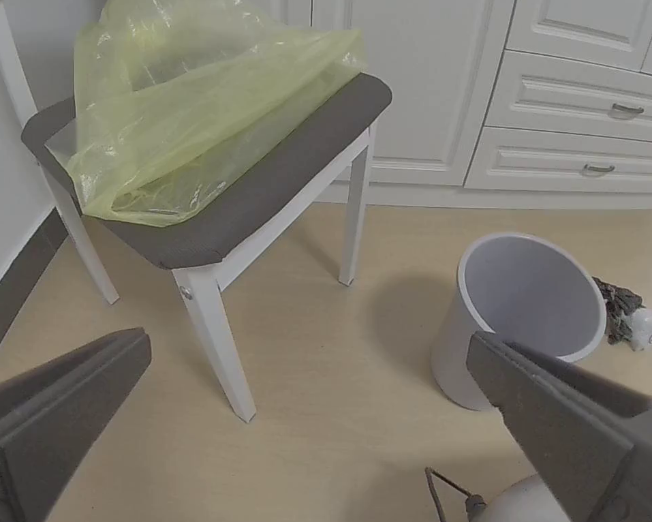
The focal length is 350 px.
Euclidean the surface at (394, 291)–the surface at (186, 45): 609 millimetres
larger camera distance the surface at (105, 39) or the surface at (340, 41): the surface at (340, 41)
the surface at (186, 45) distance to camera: 311 millimetres
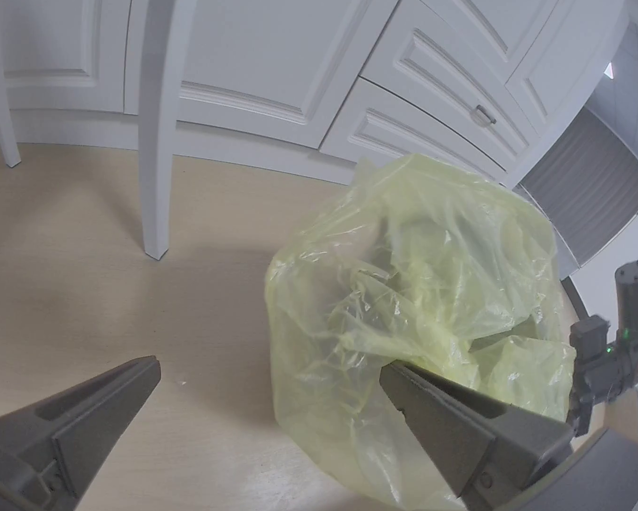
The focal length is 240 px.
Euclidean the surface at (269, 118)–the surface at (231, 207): 189 millimetres
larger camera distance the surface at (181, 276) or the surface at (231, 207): the surface at (231, 207)
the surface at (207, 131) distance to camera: 405 millimetres
